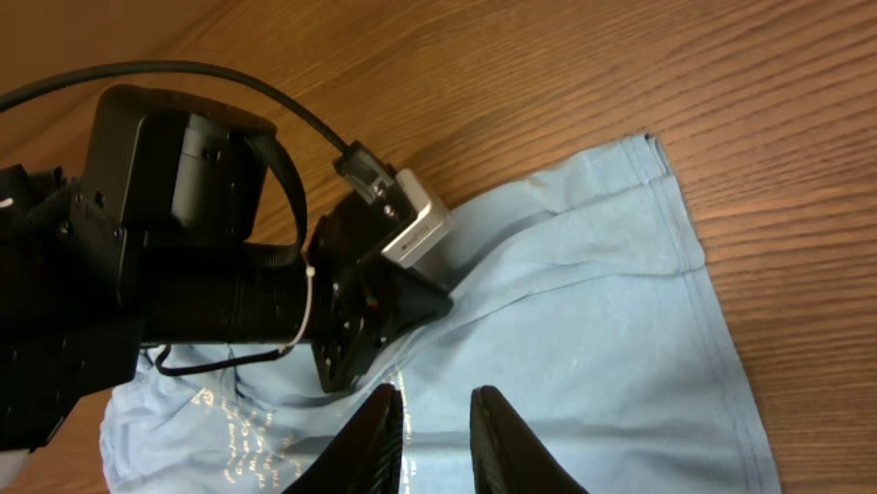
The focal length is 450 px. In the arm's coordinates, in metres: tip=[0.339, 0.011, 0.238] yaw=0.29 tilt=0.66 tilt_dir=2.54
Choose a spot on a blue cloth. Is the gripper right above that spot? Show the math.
Blue cloth: at (583, 327)
Going straight down, the gripper lands at: (586, 316)
Error right in the picture ≈ -0.002 m
Error up in the picture ≈ -0.008 m
Picture right, in the arm's axes = (cos(yaw), sin(yaw)) = (cos(0.29), sin(0.29)) = (0.958, 0.286)
Picture up, in the arm's axes = (-sin(yaw), cos(yaw)) = (-0.286, 0.958)
Move = error right × picture right + error up × picture up = -0.002 × (0.958, 0.286) + (-0.008) × (-0.286, 0.958) = (0.000, -0.008) m
New position = tip + move = (0.339, 0.011) + (0.000, -0.008) = (0.339, 0.003) m
Distance to move = √(0.000² + (-0.008)²) = 0.008 m
Lined up (within 0.02 m)? 0.008 < 0.02, so yes
